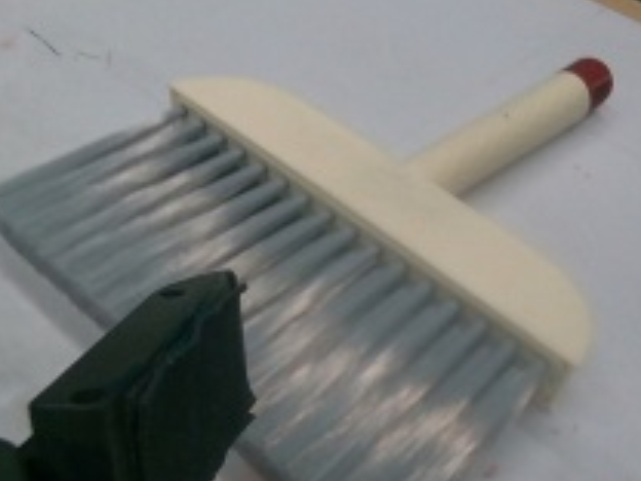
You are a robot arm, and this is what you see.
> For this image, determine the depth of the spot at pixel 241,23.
I'd estimate 321 millimetres.
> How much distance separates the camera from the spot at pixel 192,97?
It's 234 millimetres away.
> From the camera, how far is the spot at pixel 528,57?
341 millimetres from the camera.
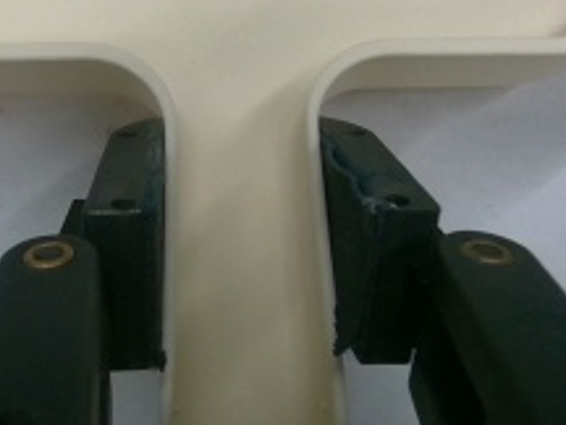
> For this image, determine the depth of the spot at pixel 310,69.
I'd estimate 110 millimetres.
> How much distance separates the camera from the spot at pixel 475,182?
It's 128 millimetres away.
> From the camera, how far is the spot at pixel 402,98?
126 millimetres from the camera.
